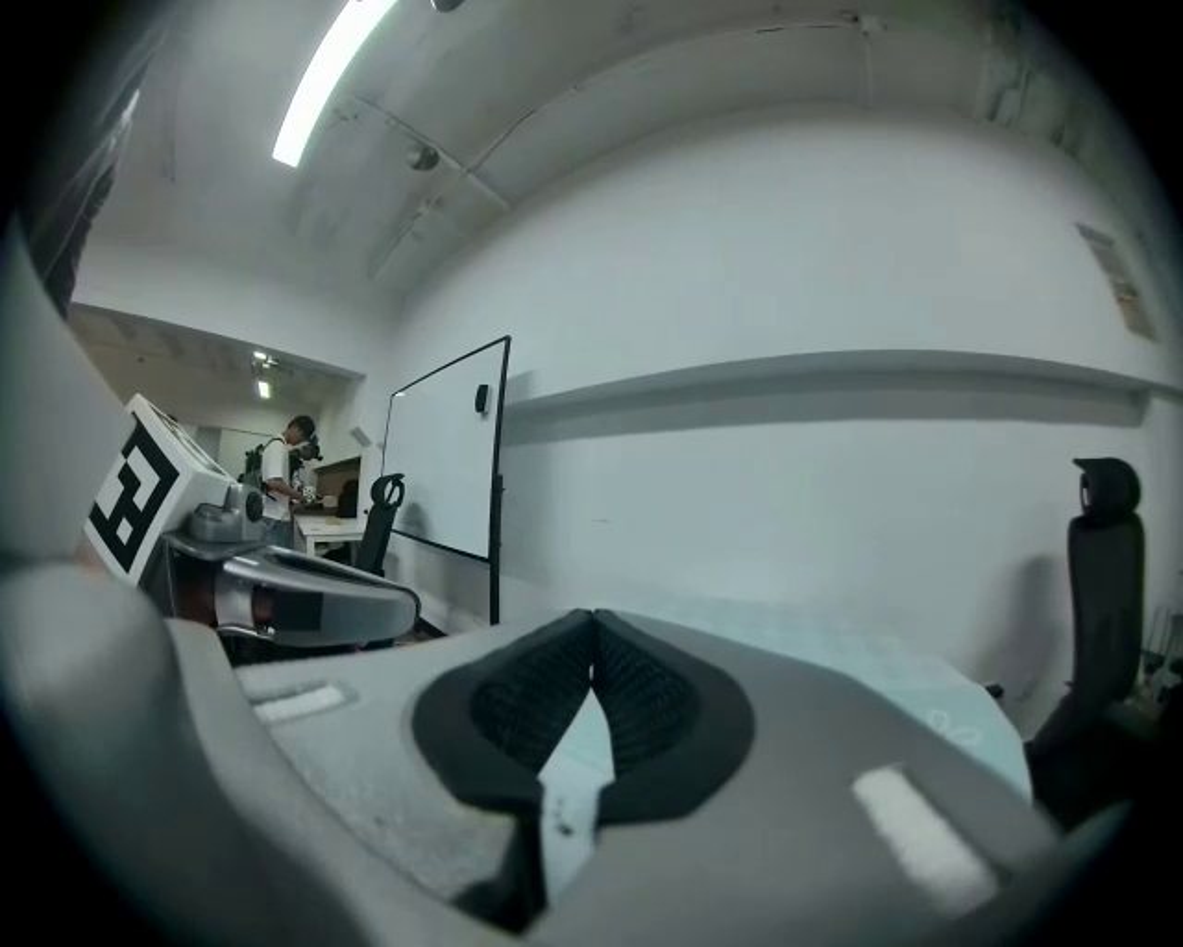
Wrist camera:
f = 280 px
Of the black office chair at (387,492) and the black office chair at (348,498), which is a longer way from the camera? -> the black office chair at (348,498)
